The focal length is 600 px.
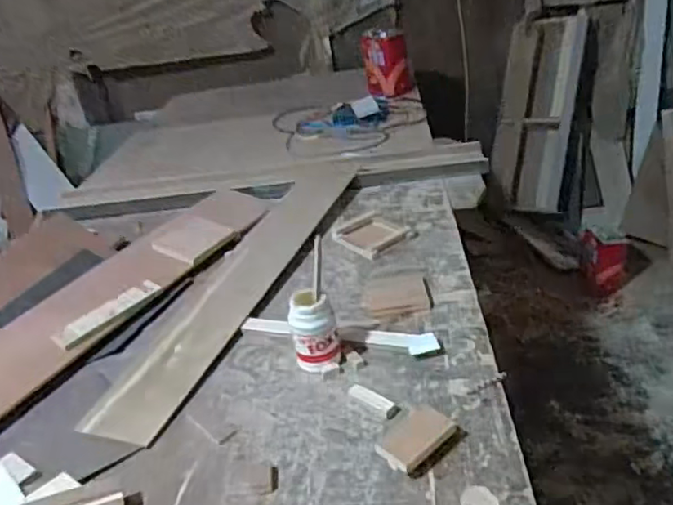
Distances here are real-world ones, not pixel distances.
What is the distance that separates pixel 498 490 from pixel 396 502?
0.134 metres

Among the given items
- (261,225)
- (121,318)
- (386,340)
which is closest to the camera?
(386,340)

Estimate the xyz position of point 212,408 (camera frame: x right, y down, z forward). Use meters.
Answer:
(-0.202, 0.255, 0.986)

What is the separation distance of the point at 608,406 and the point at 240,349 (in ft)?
4.456

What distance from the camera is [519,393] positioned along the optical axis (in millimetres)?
2019

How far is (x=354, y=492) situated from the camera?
82.1 cm

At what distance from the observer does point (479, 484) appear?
2.629 ft

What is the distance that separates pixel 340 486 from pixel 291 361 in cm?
29.0

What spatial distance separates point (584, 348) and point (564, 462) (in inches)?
19.66

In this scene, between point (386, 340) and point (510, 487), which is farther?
point (386, 340)

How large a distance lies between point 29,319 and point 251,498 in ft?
2.241

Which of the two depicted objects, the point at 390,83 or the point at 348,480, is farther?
the point at 390,83

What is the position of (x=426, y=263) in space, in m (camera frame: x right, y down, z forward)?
(0.194, 0.024, 1.297)

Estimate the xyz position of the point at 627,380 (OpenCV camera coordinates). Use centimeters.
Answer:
(97.3, 42.7, 201.3)

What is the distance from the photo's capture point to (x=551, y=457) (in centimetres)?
181.9

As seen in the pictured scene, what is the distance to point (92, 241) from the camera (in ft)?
4.813

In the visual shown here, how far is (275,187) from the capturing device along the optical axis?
1.731 m

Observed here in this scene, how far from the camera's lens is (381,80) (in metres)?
2.371

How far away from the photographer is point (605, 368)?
207.0 cm

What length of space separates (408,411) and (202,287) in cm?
56.7

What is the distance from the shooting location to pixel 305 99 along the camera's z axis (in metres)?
2.553

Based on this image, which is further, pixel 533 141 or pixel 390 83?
pixel 533 141

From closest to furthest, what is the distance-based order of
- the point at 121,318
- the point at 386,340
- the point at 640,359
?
the point at 386,340 → the point at 121,318 → the point at 640,359
